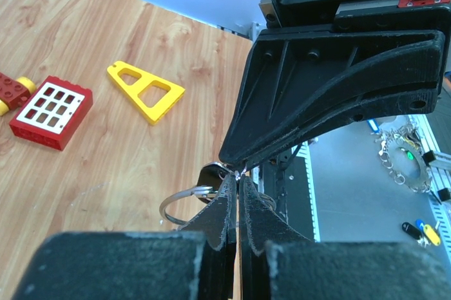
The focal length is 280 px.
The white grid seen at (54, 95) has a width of 6.0 cm.
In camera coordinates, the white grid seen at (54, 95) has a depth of 39.8 cm.
